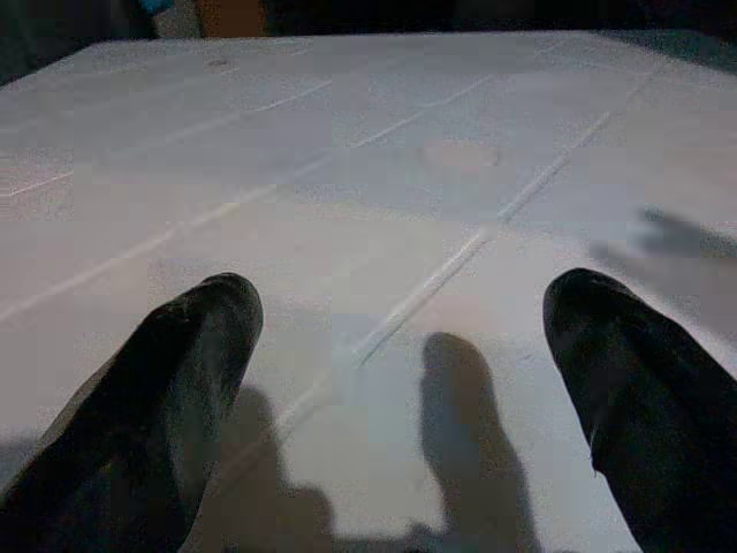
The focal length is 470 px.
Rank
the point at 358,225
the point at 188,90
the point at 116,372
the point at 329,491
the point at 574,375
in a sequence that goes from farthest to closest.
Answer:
the point at 188,90 → the point at 358,225 → the point at 329,491 → the point at 574,375 → the point at 116,372

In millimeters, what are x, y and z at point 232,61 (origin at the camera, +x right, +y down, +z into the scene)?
(-154, -229, 500)

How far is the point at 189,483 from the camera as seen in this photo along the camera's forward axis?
2.77 inches

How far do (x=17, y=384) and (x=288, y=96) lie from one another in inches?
12.22

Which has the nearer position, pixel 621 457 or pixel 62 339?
pixel 621 457

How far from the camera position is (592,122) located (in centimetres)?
33.4

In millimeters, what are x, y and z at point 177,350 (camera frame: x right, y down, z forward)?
(-29, 11, 68)

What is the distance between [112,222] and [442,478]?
7.66 inches

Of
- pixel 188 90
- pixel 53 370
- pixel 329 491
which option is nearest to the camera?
pixel 329 491

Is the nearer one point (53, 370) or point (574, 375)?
point (574, 375)

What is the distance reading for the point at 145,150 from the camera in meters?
0.300

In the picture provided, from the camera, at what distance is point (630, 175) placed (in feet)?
0.860

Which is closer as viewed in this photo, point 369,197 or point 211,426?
point 211,426

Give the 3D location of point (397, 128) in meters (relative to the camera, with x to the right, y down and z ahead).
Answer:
(0.015, -0.101, 0.325)

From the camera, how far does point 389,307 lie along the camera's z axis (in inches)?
6.80

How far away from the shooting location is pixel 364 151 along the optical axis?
0.292 m

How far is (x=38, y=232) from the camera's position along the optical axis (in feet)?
0.716

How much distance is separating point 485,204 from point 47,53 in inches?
21.18

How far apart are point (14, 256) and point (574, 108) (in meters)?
0.366

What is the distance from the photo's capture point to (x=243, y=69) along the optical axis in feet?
1.543

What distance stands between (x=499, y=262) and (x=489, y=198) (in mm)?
57

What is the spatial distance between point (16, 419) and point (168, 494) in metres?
0.104

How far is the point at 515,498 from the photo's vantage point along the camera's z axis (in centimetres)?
11.4
